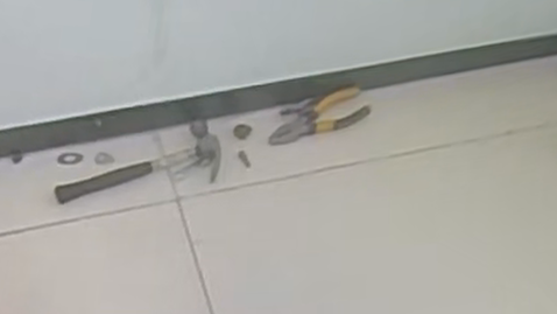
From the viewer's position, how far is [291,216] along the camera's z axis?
121.1 cm

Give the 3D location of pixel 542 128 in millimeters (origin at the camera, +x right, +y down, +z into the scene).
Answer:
(377, -40, 1334)

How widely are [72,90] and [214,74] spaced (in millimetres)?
194

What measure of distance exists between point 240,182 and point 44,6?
34.8 centimetres

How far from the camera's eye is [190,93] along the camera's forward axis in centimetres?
128.9

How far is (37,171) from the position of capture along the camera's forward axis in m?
1.213

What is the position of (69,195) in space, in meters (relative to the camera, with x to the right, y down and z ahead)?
(-0.271, 0.050, 1.205)

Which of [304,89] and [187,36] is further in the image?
[304,89]

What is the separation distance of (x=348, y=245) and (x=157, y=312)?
0.824ft

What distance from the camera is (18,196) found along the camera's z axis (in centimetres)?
118.5

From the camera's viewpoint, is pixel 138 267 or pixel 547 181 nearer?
pixel 138 267

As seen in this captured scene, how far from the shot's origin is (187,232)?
1195 mm

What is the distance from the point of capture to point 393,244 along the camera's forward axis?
1193 mm

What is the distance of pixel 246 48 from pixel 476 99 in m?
0.350

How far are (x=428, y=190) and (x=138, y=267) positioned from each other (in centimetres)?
41.2

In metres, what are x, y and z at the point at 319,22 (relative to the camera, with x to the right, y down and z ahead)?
(0.057, -0.184, 1.274)

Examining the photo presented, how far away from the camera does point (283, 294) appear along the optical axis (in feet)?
3.713

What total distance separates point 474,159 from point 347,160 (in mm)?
187

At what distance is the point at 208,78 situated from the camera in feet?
4.182

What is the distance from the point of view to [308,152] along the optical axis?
127.4cm
